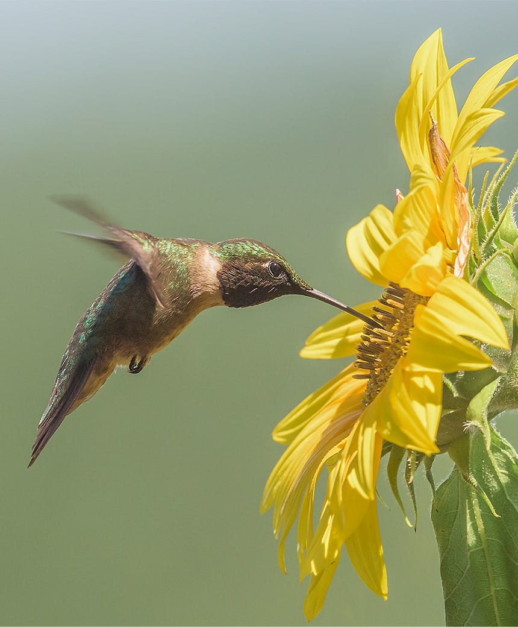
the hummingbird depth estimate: 0.231 m
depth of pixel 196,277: 0.233 m
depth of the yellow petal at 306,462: 0.203 m
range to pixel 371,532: 0.180 m
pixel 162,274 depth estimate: 0.231 m
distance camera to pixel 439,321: 0.162 m
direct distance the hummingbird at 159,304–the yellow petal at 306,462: 0.050 m
